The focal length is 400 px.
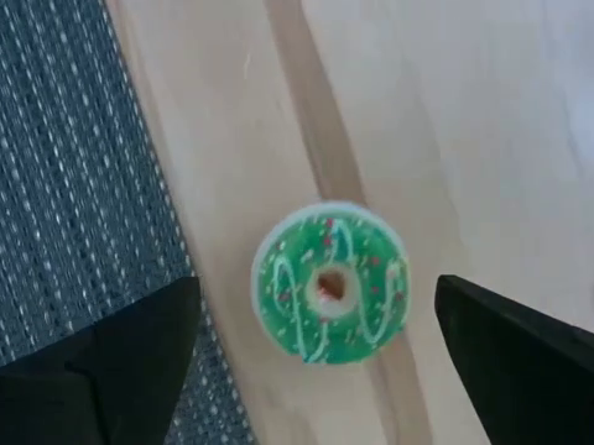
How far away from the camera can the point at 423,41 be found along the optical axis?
0.137 meters

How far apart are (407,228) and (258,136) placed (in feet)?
0.194

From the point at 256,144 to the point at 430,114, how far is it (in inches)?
2.35

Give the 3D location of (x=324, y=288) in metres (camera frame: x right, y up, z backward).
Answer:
(0.008, -0.020, -0.121)

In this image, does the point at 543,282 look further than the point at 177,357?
Yes

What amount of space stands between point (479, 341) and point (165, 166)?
0.104 m

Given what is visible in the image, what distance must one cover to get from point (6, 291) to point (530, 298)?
0.582 feet

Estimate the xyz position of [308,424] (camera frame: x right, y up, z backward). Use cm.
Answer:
(0.4, -6.9, -13.6)

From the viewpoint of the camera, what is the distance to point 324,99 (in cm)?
13.5

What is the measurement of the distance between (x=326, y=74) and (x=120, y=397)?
0.367ft

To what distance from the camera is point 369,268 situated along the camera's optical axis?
4.65 inches

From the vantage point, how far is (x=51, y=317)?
0.129 m

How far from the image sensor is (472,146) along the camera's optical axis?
139mm

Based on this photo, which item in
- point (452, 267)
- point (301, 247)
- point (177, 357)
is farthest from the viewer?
point (452, 267)

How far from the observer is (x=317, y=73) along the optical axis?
13.4 cm

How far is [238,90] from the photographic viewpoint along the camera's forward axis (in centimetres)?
13.2

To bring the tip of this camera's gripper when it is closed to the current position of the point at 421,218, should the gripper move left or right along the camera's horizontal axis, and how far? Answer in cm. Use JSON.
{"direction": "right", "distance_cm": 3.5}

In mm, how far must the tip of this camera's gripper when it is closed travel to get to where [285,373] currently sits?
42

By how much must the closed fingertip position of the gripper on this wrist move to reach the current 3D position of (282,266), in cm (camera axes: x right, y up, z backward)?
(-1.1, 0.8, -0.6)

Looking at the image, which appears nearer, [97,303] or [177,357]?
[177,357]

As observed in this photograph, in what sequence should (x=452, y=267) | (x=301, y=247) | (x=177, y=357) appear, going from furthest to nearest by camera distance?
(x=452, y=267), (x=301, y=247), (x=177, y=357)

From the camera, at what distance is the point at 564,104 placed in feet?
0.463

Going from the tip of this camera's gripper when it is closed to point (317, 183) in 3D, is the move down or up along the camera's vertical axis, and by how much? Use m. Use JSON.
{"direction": "up", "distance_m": 0.033}

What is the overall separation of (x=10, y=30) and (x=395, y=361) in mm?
168

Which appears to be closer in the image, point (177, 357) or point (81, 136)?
point (177, 357)

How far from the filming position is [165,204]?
0.430 ft

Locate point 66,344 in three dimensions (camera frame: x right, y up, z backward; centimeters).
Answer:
(-3.9, -2.1, -6.7)
